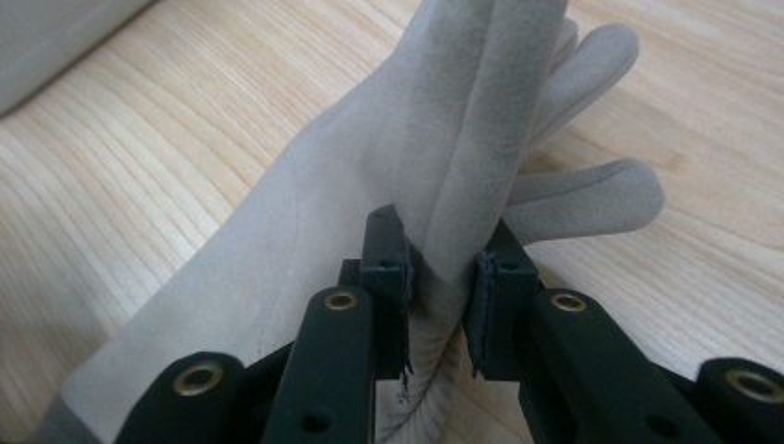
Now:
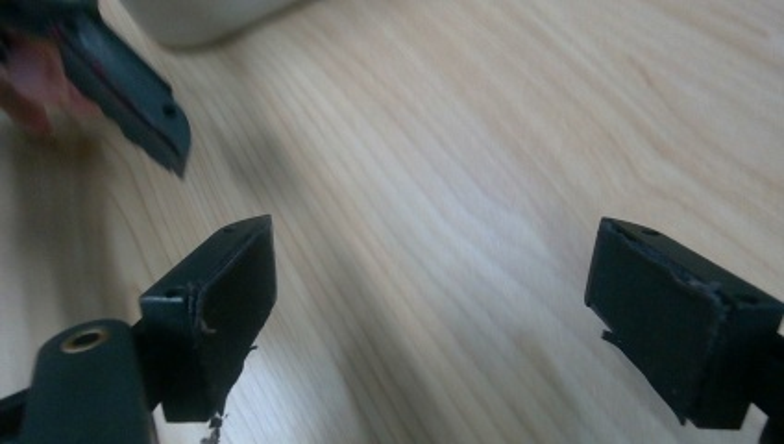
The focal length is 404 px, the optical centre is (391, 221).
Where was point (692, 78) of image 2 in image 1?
hidden
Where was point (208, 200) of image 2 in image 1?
[28, 300]
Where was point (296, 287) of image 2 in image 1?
[138, 379]
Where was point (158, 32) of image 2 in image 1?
out of view
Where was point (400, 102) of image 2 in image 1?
[226, 137]
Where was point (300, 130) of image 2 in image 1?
[122, 193]
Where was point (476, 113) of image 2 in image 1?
[307, 133]
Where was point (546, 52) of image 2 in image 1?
[375, 45]
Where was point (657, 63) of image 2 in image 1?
hidden
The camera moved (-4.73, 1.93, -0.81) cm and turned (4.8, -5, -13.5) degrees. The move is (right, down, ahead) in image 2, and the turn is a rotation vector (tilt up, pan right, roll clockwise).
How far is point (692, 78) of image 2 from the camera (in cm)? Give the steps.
Match in image 1: hidden, so can't triangulate
Depth: about 17.1 cm
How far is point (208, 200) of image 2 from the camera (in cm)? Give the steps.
Match in image 1: (28, 300)
Lens distortion: small
With the camera's turn undone = (28, 300) rotated by (-4.8, 5, 13.5) degrees = (72, 250)
Shift in x = 72 - 208 = -136 px
Pixels from centre = 72 - 391 = -319 px
Depth = (focal length * move right - pixels from centre * move ahead) / shift = (404 * (-4.73) - (-319) * (-0.81)) / (-136) = (-1910.92 - 258.39) / (-136) = -2169.31 / (-136) = 16.0 cm
